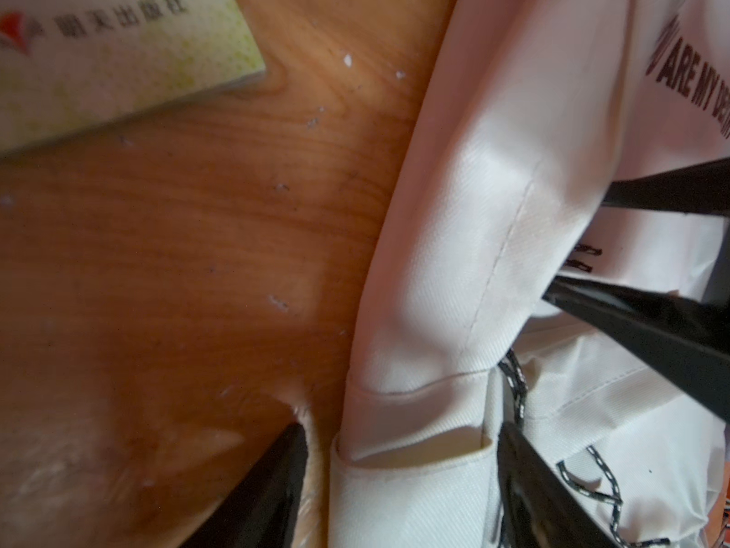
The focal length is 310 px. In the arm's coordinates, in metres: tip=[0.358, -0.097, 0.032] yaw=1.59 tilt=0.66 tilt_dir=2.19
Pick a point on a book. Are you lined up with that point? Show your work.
Book: pixel (61, 65)
Going straight down, the gripper lands at: (396, 441)
Error right in the picture: about -0.068 m
Error up in the picture: about 0.091 m
Picture right, in the arm's axes = (cos(yaw), sin(yaw)) = (cos(1.59), sin(1.59)) = (-0.019, 1.000)
Picture up, in the arm's axes = (-sin(yaw), cos(yaw)) = (-1.000, -0.019)
Move = error right * picture right + error up * picture up = -0.068 * (-0.019, 1.000) + 0.091 * (-1.000, -0.019) = (-0.090, -0.070) m
New position = tip + move = (0.358, -0.097) + (-0.090, -0.070) = (0.268, -0.167) m
Distance to move = sqrt((-0.090)^2 + (-0.070)^2) = 0.114 m
Lined up (within 0.02 m)? 0.114 >= 0.02, so no
